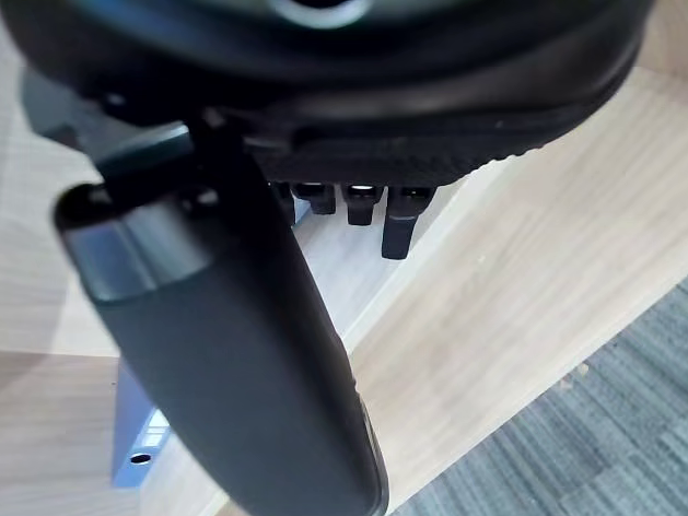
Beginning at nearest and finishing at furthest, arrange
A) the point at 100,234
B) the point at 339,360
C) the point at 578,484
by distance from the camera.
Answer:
the point at 100,234 → the point at 339,360 → the point at 578,484

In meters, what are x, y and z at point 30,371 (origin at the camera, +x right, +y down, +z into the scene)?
(-0.443, 0.160, 0.468)

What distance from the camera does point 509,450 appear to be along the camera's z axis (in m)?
0.540

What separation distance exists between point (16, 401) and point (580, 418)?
78.7 centimetres

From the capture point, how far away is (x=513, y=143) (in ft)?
0.195

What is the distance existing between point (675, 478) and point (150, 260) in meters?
0.618

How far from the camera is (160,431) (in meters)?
0.397

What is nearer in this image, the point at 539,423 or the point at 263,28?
the point at 263,28

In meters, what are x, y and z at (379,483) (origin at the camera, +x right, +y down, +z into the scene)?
(0.008, 0.052, 0.074)

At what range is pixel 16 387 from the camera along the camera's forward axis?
0.444 meters

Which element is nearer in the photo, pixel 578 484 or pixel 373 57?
pixel 373 57

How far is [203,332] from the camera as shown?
0.149 feet

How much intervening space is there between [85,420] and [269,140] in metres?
0.589

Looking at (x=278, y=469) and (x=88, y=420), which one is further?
(x=88, y=420)

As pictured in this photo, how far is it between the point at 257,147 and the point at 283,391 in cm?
4.2

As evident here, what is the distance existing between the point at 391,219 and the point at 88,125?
10.8 cm

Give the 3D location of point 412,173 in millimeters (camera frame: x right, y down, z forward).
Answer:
(15, -18, 70)

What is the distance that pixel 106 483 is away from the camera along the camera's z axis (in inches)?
16.91

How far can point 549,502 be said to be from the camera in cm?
48.0

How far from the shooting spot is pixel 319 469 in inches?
2.35

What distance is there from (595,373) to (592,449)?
107mm

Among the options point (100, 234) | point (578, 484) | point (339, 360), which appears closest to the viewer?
point (100, 234)

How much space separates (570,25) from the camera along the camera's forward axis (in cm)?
4.4
